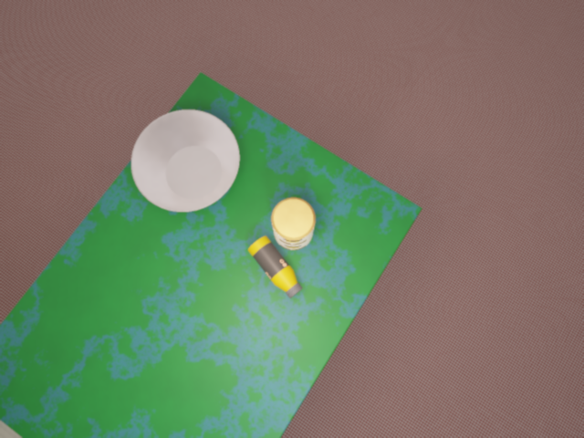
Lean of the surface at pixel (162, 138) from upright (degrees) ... 31°
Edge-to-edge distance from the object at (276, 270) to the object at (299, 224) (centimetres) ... 1.0 centimeters
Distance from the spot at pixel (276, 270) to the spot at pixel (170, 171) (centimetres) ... 29.4 centimeters
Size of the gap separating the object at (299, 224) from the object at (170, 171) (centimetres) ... 9.4 centimeters
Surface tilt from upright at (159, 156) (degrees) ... 34°
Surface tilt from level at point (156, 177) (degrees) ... 56°
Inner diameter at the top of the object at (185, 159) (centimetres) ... 19.2 centimeters
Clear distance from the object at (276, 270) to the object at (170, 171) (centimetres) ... 10.1 centimeters
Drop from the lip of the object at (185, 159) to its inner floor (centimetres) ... 7.0 centimeters
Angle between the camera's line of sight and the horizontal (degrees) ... 77°
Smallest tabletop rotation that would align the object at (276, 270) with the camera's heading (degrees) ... 37°
